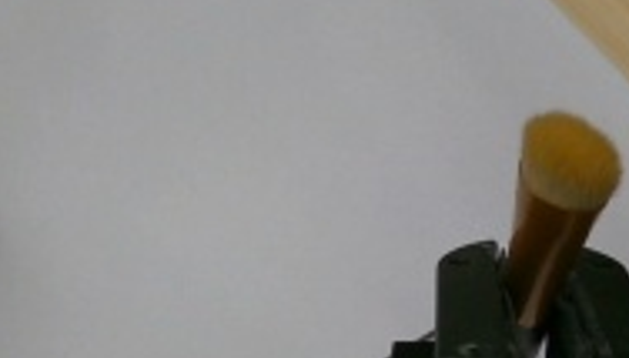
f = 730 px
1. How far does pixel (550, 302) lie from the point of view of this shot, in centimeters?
8.6 cm.
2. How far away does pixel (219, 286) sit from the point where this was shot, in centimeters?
32.9 cm.
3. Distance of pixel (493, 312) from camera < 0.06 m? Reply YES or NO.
NO.
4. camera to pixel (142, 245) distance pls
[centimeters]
34.5 cm.
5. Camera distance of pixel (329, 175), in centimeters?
34.8 cm.
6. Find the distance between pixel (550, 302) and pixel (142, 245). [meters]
0.280 m.
